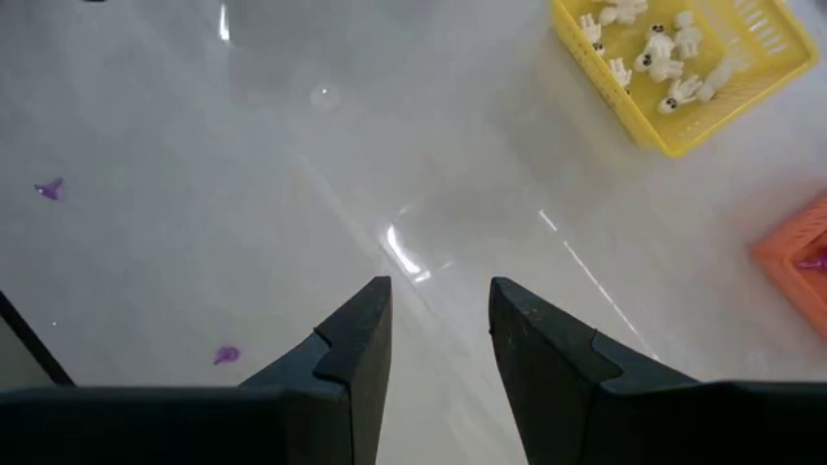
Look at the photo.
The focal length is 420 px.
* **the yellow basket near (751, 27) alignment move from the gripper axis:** right 228 mm, up 87 mm
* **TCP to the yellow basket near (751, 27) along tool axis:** 230 mm
